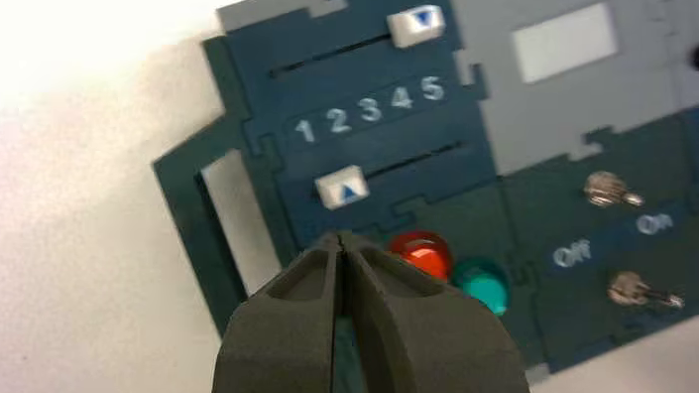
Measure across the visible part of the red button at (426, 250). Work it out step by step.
Real span ≈ 2.9 cm
Endpoints: (397, 235), (452, 265)
Span in the image = √((452 - 397)² + (265 - 235)²) = 63 px
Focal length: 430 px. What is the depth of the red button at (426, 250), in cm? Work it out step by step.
Depth = focal length · real span / span in the image = 430 · 2.9 / 63 = 19.8 cm
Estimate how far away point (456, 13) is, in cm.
18.8
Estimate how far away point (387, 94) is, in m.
0.188
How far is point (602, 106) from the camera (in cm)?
20.2
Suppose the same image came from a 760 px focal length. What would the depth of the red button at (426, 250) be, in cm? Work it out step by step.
Depth = focal length · real span / span in the image = 760 · 2.9 / 63 = 35.0 cm
